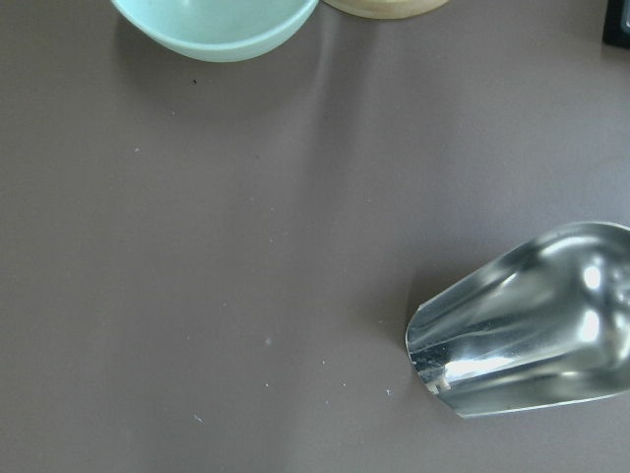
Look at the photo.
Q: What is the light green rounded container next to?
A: It is next to a pale yellowish round object at the top edge of the view.
Q: Next, the distance between the metal scoop at pixel (532,321) and point (392,365).
A: Straight line: 0.086 m.
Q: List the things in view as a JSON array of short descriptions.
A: ["light green rounded container", "pale yellowish round object", "shiny metal scoop", "black object at the corner", "grey-brown surface"]
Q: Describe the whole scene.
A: A shiny metal scoop lies on a plain grey-brown surface at the right, partly cut off by the edge of the view. At the top are parts of a light green rounded container and a pale yellowish round object, with a bit of something black in the upper right corner. The rest of the surface is mostly bare, with a few small specks on it.
